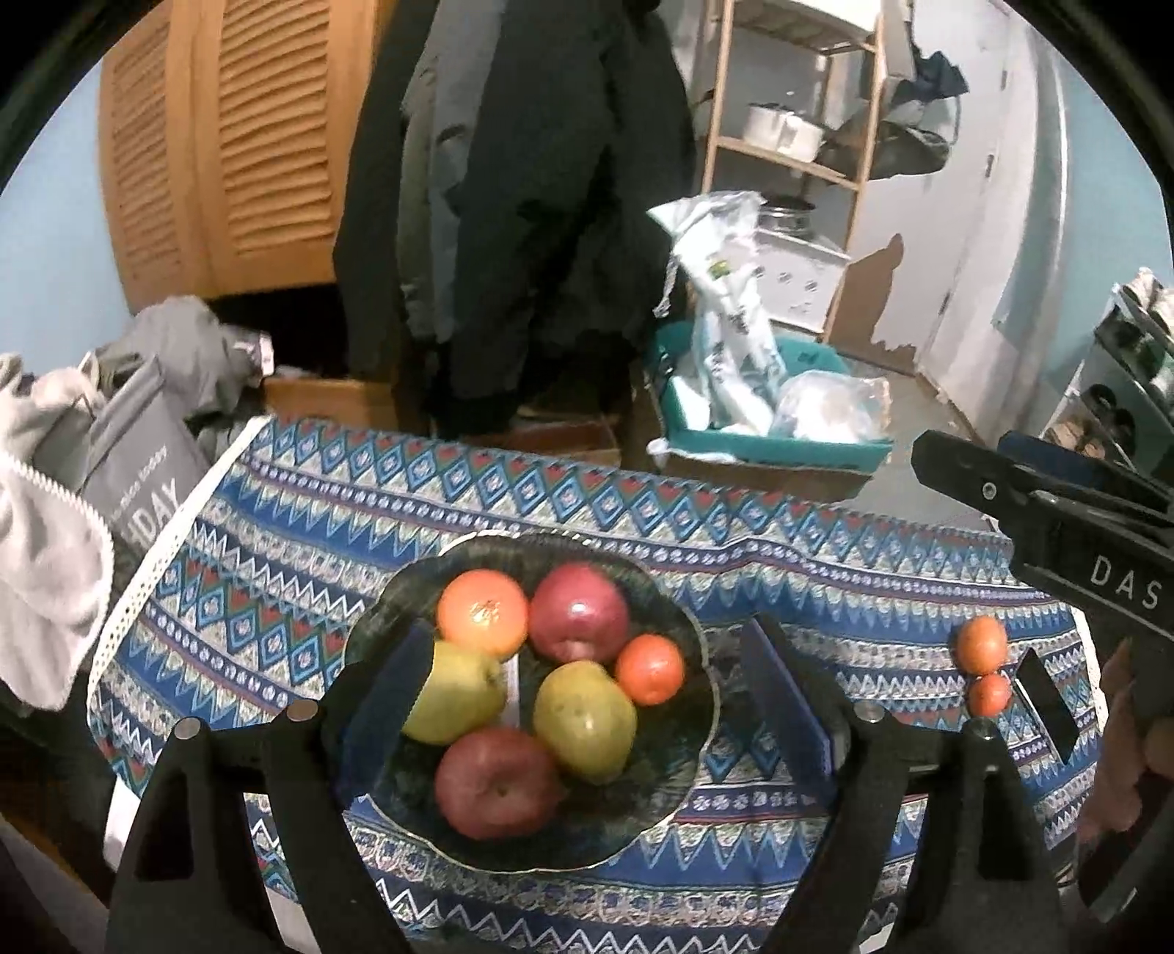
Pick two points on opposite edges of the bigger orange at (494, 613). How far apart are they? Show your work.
Real size ≈ 6.2 cm
Edge pixels: (441, 595), (527, 625)
Apparent size = √((527 − 441)² + (625 − 595)²) = 91 px
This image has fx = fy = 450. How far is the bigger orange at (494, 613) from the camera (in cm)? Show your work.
Distance = focal length × real size / apparent size = 450 × 6.2 / 91 = 30.7 cm
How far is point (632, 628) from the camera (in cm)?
30.5
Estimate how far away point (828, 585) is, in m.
0.359
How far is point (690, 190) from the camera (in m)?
0.586
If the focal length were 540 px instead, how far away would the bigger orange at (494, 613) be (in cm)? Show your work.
Distance = focal length × real size / apparent size = 540 × 6.2 / 91 = 36.8 cm
